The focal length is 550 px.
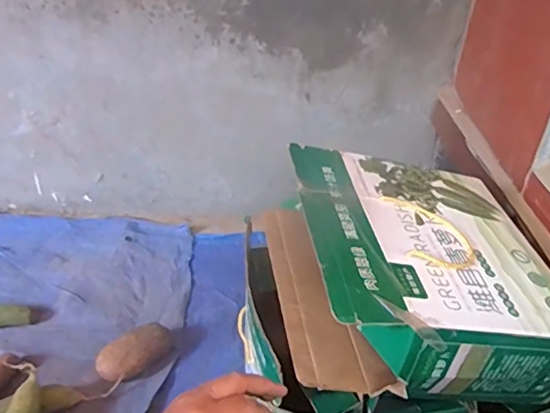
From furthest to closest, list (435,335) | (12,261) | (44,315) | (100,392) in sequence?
(12,261) > (44,315) > (100,392) > (435,335)

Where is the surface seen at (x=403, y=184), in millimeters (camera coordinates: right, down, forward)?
(195, -33, 831)

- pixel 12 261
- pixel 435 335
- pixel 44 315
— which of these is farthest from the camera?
pixel 12 261

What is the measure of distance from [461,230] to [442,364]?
0.710 feet

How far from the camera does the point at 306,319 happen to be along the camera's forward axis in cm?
71.8

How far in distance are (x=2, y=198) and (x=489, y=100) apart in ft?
3.855

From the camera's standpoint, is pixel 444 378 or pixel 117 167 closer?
pixel 444 378

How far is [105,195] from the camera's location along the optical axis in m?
1.429

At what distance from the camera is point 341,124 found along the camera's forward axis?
4.501ft

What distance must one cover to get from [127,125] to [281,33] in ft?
1.416

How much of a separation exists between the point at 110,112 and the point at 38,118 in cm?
17.1

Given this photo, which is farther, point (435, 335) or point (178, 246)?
point (178, 246)

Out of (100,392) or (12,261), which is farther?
(12,261)

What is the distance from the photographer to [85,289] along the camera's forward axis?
122.9 cm

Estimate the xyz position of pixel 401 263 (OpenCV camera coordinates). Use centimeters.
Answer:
(15.5, 7.0, 67.0)

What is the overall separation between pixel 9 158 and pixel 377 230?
1.027 metres

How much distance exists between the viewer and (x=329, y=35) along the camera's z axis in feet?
4.113

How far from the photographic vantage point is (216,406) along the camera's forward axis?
0.428 meters

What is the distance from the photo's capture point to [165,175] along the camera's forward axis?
1417 mm

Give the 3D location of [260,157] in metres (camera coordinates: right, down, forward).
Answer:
(-0.038, -0.126, 1.411)

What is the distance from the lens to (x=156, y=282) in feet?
4.188

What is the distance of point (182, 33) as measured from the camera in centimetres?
123.4

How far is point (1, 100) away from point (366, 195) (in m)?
0.952
